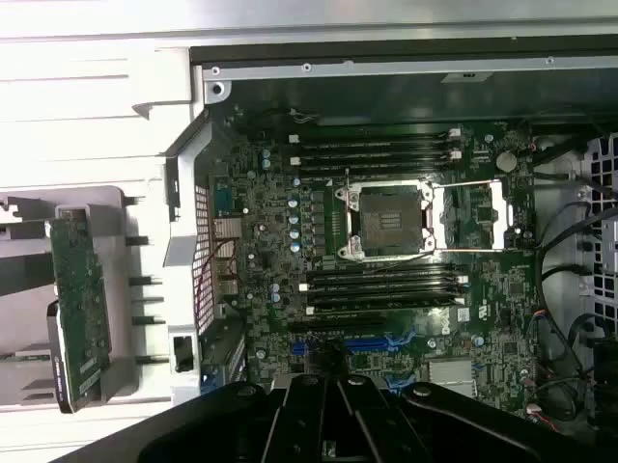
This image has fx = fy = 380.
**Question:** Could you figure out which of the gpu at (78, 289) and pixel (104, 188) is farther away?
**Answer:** My answer is pixel (104, 188).

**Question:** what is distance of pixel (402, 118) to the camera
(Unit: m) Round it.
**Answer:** I'd estimate 0.35 meters.

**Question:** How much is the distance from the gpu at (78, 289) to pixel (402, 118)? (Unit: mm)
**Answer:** Somewhere around 317 millimeters.

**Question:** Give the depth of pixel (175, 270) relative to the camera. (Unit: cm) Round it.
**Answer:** Maybe 21 centimeters.

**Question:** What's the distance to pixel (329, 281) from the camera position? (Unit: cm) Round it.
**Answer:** Around 36 centimeters.

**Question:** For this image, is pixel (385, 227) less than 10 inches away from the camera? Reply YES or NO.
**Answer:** NO.

